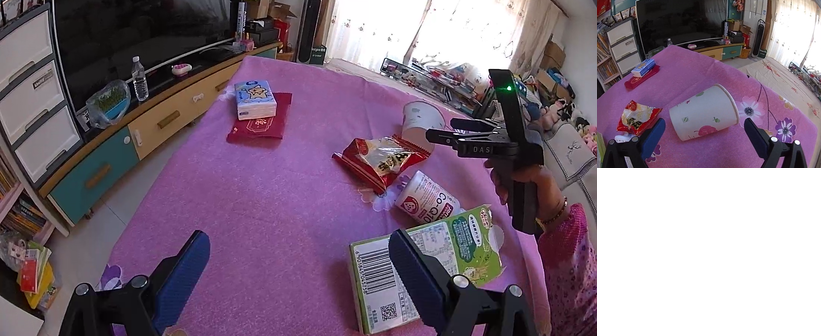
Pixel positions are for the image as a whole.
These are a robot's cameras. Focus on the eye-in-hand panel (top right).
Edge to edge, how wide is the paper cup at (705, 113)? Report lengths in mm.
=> Around 59 mm
